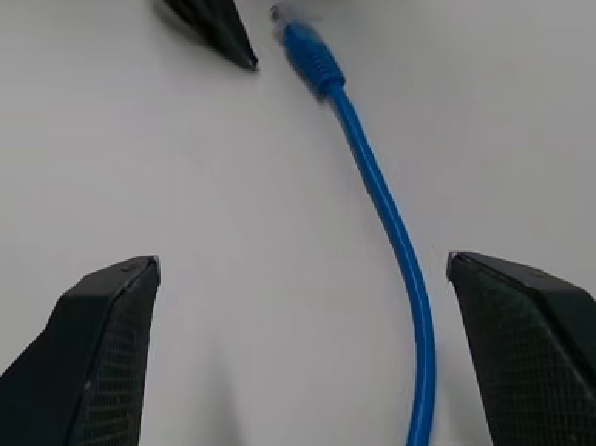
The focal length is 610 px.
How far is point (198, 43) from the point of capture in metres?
0.21

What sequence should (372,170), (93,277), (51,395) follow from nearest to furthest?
(51,395) → (93,277) → (372,170)

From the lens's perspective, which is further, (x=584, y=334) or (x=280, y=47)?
(x=280, y=47)

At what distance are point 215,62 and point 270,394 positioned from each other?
0.385ft

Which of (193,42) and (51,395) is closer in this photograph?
(51,395)

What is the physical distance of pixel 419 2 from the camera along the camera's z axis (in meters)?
0.23

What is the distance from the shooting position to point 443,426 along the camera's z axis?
146 millimetres

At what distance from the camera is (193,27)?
21.4cm

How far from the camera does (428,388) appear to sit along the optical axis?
0.488 ft

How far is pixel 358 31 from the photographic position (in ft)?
0.72

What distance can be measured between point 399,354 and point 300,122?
8.1 centimetres

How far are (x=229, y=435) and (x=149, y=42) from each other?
5.52 inches

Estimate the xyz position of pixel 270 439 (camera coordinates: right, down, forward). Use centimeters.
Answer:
(-0.7, 5.1, 14.5)

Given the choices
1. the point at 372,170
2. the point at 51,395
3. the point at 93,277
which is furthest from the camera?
the point at 372,170

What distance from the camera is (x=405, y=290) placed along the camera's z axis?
164 mm

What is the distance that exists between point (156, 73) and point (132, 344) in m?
0.15

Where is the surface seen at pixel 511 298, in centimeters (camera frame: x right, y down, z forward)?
(2.9, 1.0, 8.5)

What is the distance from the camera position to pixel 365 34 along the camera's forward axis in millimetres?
219

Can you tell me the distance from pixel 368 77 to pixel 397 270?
7.4 centimetres

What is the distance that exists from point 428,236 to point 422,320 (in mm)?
26

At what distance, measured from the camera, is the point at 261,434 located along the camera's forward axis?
0.476ft

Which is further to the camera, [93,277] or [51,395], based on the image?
[93,277]

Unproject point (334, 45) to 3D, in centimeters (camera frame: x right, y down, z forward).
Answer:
(1.2, -6.3, 21.6)
